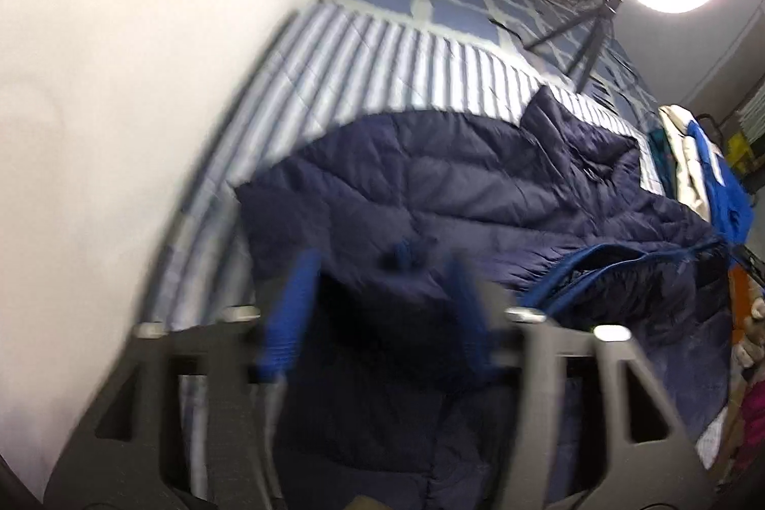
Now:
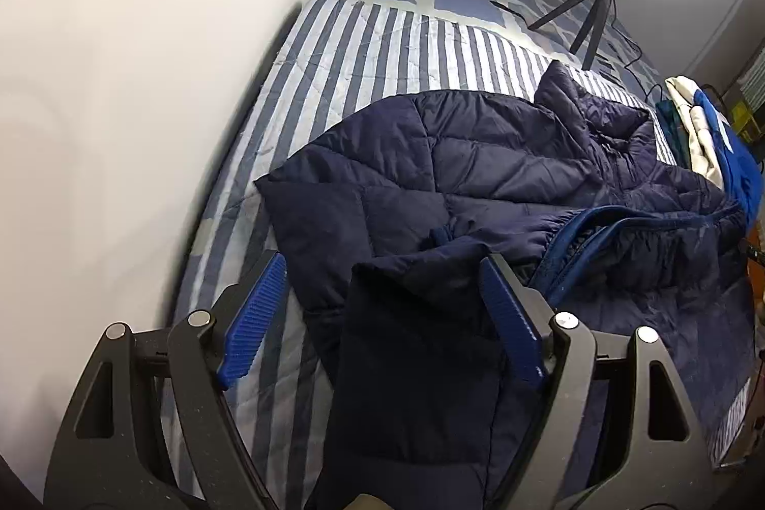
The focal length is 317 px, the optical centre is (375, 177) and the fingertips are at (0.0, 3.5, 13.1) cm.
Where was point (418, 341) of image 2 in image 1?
[367, 348]
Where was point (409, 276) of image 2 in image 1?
[361, 286]
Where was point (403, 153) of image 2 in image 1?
[375, 168]
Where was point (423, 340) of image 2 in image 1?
[372, 347]
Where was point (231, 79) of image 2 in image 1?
[218, 82]
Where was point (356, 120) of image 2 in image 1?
[335, 133]
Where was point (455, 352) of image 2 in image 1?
[403, 362]
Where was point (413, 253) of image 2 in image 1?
[373, 265]
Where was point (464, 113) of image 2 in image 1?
[443, 132]
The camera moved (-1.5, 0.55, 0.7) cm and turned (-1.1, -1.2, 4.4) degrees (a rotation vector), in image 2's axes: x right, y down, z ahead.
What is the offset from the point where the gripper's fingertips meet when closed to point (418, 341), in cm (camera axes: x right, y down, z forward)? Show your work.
In image 1: (367, 348)
Lens distortion: too large to triangulate
Estimated depth ~ 13.9 cm
Right of the camera ~ 2.1 cm
Down from the camera ~ 8.0 cm
From the fingertips = (right, down, depth) - fingertips = (2.1, 8.0, 13.9) - (0.0, 3.5, 13.1) = (2.1, 4.5, 0.8) cm
Between the fingers? no
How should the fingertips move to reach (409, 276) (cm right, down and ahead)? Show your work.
In image 1: (361, 286)
Lens distortion: small
With the camera's turn undone = (361, 286) rotated by (1.1, 1.2, -4.4) degrees = (376, 280)
Shift in x = 376 - 409 = -33 px
Pixels from centre = 376 - 375 = 1 px
Depth = (focal length * move right - pixels from centre * move ahead) / shift = (317 * (-1.5) - 1 * 0.7) / (-33) = (-475.5 - 0.7) / (-33) = -476.2 / (-33) = 14.4 cm
Right of the camera ~ 1.6 cm
Down from the camera ~ 4.7 cm
From the fingertips = (right, down, depth) - fingertips = (1.6, 4.7, 14.4) - (0.0, 3.5, 13.1) = (1.6, 1.2, 1.3) cm
Between the fingers? maybe
